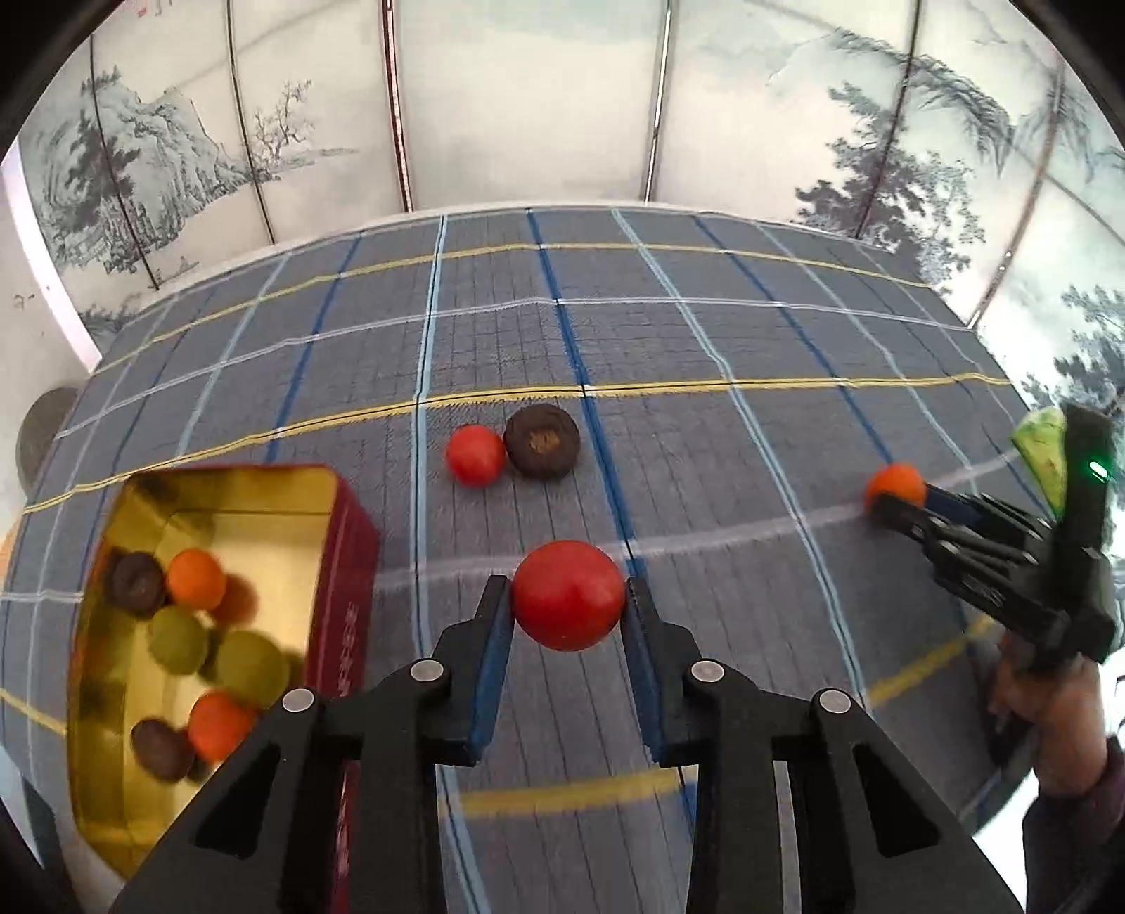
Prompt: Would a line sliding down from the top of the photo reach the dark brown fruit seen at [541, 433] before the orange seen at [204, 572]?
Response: yes

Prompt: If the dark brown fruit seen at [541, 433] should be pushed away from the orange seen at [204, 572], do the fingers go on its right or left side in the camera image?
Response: left

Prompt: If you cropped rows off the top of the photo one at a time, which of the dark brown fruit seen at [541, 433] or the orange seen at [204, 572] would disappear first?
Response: the dark brown fruit

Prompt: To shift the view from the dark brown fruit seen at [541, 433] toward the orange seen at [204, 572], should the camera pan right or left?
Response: left

